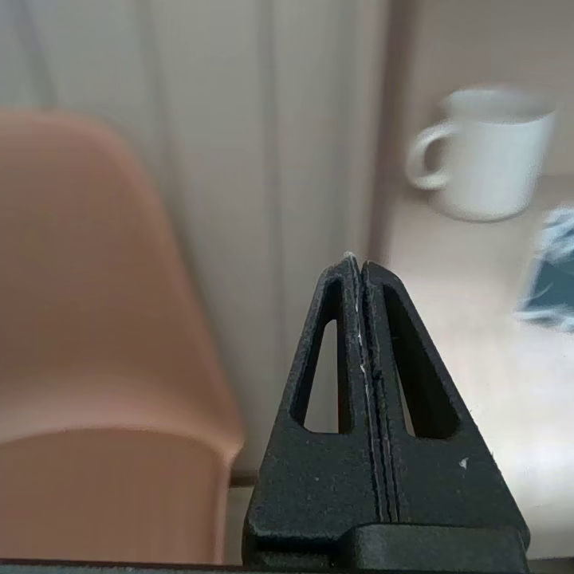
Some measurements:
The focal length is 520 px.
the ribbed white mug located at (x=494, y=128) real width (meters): 0.116
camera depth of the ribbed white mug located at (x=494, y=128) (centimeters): 43.6
